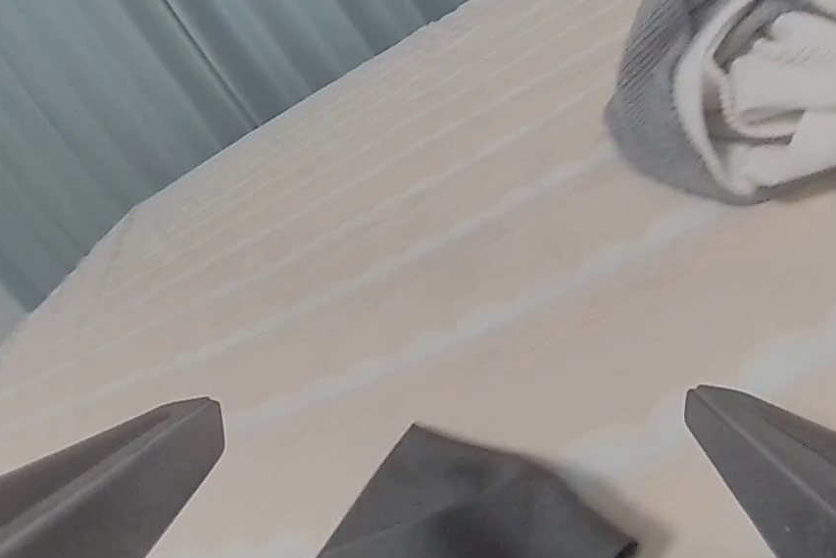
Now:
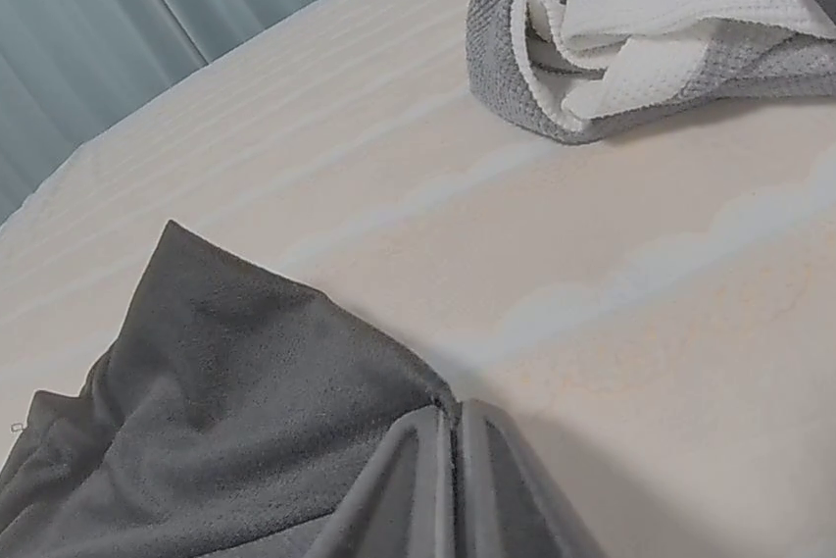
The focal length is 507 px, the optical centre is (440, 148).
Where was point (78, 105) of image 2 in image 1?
[124, 166]
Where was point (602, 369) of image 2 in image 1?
out of view
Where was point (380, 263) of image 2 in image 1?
[584, 330]
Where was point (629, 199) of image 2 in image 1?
[820, 253]
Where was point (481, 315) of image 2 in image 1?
[717, 369]
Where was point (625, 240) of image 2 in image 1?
[830, 290]
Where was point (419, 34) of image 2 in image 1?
[518, 96]
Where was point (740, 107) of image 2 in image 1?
out of view
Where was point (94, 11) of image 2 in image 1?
[139, 74]
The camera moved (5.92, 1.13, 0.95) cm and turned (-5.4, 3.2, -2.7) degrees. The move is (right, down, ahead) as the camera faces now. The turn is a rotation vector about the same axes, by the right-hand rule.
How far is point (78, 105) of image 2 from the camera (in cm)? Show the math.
Same point in image 1: (124, 166)
Lens distortion: too large to triangulate
Estimated depth ≈ 152.2 cm
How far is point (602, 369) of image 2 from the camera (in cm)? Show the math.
Same point in image 1: out of view, so can't triangulate
Estimated depth ≈ 10.0 cm
